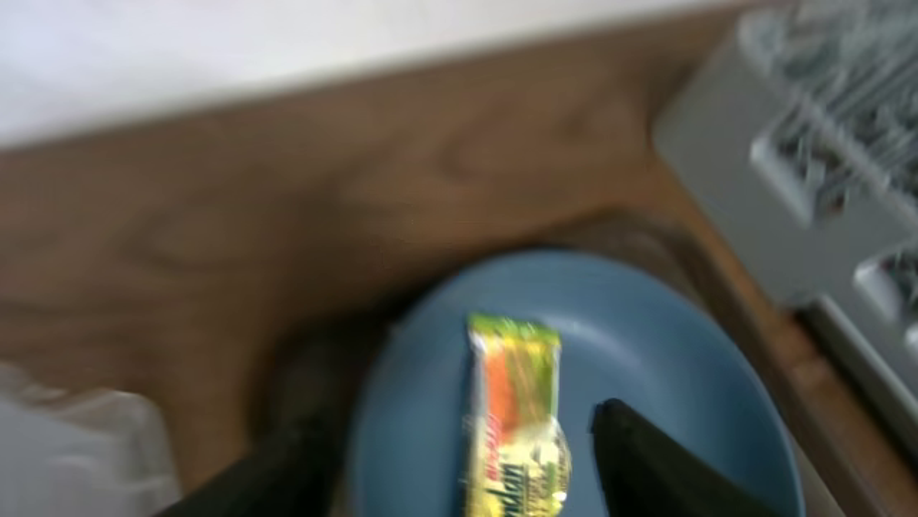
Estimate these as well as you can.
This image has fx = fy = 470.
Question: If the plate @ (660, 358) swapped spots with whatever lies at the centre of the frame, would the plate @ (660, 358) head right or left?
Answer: left

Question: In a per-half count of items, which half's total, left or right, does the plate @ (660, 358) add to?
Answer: right

